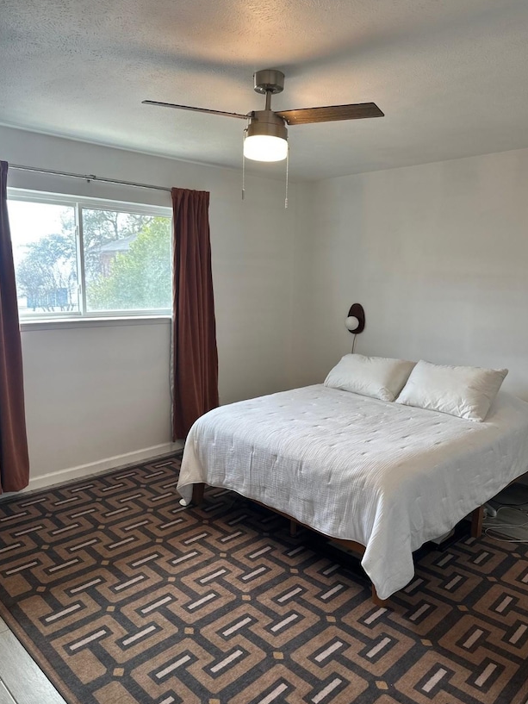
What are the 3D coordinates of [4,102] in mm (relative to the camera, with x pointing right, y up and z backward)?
(-1416, 1359, -2711)

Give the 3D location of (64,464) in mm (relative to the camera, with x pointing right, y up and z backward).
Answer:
(-1461, -819, -3628)

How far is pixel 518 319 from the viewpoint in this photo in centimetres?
365

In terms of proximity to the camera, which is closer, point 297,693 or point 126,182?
point 297,693

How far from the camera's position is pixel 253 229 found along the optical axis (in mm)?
4654

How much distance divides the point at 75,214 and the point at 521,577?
357cm

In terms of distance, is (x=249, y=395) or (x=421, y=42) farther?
(x=249, y=395)

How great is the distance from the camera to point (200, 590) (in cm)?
238

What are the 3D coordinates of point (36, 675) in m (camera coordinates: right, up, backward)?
(-0.85, -1.21, -1.86)

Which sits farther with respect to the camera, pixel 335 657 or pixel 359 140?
pixel 359 140

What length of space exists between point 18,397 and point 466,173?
142 inches

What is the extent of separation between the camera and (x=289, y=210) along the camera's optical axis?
4985 mm

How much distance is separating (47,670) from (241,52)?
2.54 m

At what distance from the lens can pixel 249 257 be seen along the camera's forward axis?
4.65 metres

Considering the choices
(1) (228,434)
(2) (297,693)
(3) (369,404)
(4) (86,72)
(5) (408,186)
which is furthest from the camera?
(5) (408,186)

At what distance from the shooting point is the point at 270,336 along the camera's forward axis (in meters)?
4.97

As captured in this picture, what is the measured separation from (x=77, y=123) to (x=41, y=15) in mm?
1386

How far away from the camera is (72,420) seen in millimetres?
3631

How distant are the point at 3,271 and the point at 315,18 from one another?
7.68 feet

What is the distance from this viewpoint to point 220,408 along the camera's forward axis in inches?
130

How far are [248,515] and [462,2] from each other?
9.05 feet

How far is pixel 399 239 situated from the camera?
4.28 metres

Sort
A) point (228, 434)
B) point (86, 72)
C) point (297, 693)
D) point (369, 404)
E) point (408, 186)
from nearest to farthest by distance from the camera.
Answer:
point (297, 693) → point (86, 72) → point (228, 434) → point (369, 404) → point (408, 186)
